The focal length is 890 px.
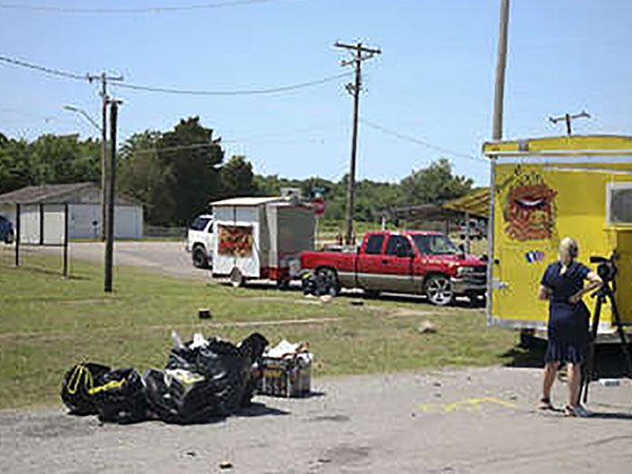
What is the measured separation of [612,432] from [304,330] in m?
8.14

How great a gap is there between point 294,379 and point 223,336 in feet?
16.1

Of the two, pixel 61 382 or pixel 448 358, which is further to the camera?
pixel 448 358

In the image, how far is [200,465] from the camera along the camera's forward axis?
7.11 meters

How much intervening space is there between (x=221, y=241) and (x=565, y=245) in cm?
1870

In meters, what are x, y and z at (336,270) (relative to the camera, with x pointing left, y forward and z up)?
(-0.55, 23.71, -0.88)

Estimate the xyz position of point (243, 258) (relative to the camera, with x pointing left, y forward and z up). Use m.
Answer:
(2.14, 26.55, -0.64)

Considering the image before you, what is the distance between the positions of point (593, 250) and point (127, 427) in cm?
694

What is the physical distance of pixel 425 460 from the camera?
7295 mm

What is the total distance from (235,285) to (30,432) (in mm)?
18478

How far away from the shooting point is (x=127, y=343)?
1361cm

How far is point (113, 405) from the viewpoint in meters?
8.61

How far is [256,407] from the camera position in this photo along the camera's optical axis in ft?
31.0

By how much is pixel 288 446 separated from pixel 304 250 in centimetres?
1913

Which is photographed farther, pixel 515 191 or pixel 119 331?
pixel 119 331

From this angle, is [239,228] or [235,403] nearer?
[235,403]

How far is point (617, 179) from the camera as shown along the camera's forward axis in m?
12.0

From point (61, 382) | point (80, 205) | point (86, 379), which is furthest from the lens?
point (80, 205)

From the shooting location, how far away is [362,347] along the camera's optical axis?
46.8ft

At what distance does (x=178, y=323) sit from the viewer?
1633cm

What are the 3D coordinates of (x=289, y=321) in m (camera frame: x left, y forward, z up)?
(0.52, 17.20, -1.64)

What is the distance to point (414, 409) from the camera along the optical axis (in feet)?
31.4

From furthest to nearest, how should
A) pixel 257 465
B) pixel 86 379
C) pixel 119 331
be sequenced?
pixel 119 331 → pixel 86 379 → pixel 257 465
